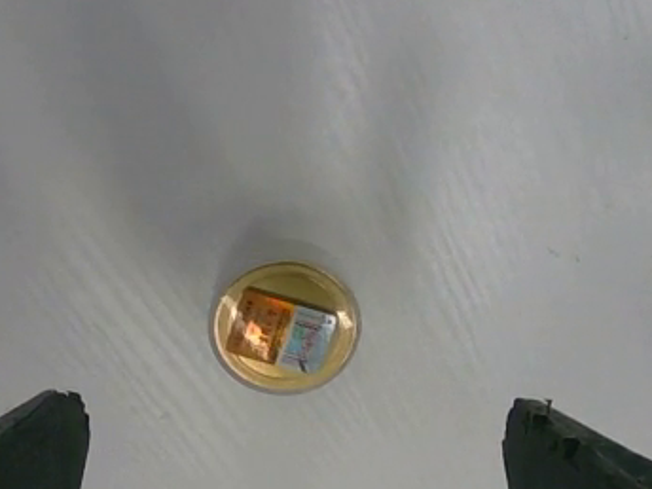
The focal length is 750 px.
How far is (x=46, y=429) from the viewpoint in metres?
0.122

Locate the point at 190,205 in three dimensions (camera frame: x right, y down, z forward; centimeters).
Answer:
(-3.5, -1.0, 19.2)

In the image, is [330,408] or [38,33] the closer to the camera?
[38,33]

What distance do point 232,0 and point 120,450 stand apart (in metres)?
0.127

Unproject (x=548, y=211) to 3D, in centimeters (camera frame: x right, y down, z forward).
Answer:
(5.9, -0.8, 20.0)

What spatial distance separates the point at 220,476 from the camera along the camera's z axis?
0.218 m

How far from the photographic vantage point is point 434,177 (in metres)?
0.194

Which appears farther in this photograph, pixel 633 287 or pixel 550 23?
pixel 633 287

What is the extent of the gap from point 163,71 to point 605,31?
10.7cm

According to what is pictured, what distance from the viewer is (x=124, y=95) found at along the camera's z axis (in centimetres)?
18.3

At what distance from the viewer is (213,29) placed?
0.180 m

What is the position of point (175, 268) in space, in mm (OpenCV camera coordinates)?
(-40, 6, 197)

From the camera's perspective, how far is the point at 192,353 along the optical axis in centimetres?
20.4

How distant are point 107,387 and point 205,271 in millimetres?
45

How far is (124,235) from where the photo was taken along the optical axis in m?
0.193

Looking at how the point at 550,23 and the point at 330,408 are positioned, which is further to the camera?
the point at 330,408

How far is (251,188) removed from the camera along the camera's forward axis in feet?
0.629

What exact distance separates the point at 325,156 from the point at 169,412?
0.279ft

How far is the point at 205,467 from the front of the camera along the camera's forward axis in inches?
8.51
